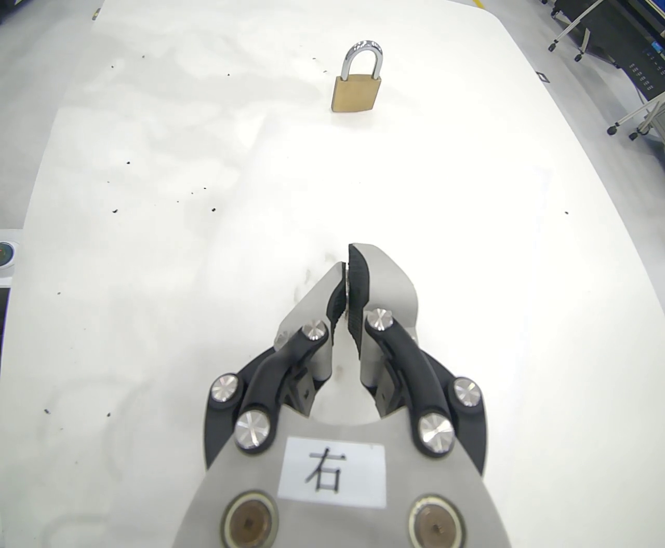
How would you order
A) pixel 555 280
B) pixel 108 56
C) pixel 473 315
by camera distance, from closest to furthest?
pixel 473 315
pixel 555 280
pixel 108 56

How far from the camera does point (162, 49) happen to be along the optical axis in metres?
0.253

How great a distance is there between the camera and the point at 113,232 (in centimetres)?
17.6

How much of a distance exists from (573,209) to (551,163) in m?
0.062

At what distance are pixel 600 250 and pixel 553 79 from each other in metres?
2.694

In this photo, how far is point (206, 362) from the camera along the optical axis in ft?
0.507

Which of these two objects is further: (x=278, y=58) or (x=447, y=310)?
(x=278, y=58)

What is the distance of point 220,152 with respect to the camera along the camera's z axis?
21.3 cm

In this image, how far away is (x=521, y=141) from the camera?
0.280 meters

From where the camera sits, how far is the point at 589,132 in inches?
66.60

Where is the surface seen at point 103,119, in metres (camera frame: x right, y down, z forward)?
(-0.208, -0.128, 0.211)

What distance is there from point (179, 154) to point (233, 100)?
0.261ft

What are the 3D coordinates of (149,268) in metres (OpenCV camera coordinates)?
(-0.128, 0.006, 0.171)

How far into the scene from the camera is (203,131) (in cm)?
21.9

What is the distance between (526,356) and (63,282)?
0.347m

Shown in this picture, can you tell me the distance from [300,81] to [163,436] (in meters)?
0.325

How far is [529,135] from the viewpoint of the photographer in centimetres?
28.7

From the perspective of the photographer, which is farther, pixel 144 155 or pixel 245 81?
pixel 245 81

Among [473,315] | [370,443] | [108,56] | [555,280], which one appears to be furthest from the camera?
[108,56]

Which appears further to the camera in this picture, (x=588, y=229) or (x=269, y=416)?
(x=588, y=229)

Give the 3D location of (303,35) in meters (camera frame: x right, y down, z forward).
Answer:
(-0.034, -0.273, 0.289)

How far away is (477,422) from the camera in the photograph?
62mm

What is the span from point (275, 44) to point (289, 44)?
0.017m
